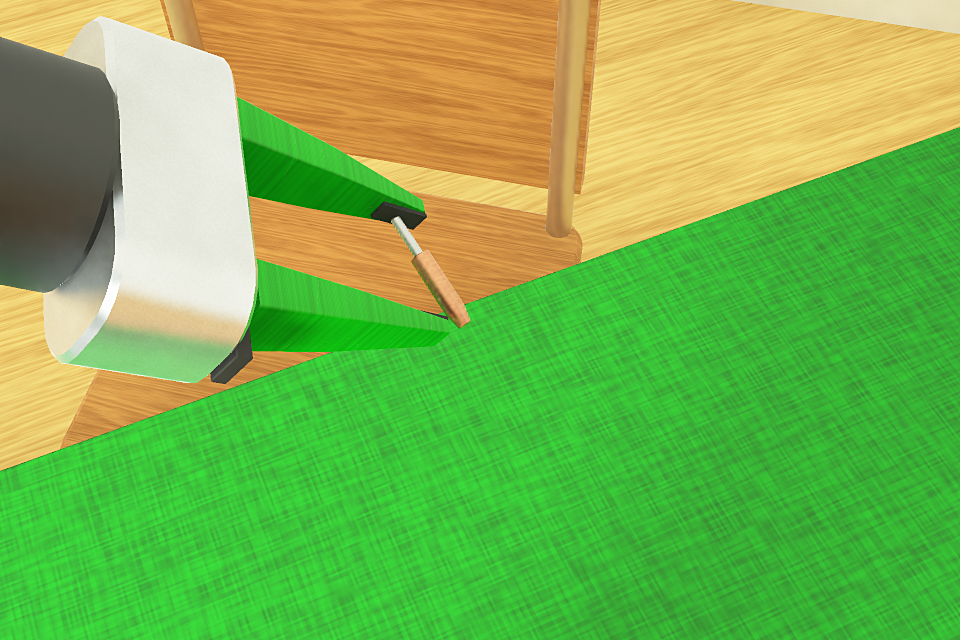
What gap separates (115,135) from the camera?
35.1 centimetres

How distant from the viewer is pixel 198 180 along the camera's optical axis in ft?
1.222

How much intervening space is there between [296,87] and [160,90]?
2.770ft

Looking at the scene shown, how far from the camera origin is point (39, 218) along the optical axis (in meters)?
0.340

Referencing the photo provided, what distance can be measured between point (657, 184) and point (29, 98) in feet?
5.440

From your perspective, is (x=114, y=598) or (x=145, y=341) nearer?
(x=145, y=341)

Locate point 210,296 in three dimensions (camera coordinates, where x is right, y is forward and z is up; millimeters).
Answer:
(-80, 358, 7)

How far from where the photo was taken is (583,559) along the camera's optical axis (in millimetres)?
626

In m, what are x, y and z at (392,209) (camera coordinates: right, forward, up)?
(-0.034, 0.465, 0.043)

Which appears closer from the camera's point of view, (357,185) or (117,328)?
(117,328)

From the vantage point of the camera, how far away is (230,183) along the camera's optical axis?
0.381 m

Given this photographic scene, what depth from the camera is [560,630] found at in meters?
0.604

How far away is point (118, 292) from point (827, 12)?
2.038 m

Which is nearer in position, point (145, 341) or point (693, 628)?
point (145, 341)

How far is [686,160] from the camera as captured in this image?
1.965 meters

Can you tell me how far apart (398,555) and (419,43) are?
621mm

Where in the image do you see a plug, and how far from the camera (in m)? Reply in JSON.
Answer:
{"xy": [433, 277], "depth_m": 0.462}

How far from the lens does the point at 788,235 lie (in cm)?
75.1
